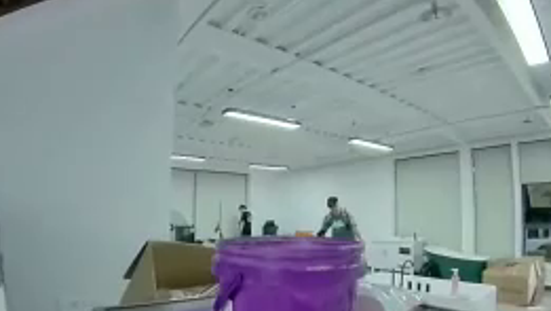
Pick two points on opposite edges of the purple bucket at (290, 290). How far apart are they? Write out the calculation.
True span ≈ 13.3 cm
Edges: (219, 286), (354, 300)
Span in pixels = √((354 − 219)² + (300 − 286)²) = 136 px
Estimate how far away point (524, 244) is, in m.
4.206
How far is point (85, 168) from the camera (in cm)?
143.4
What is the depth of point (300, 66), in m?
3.017
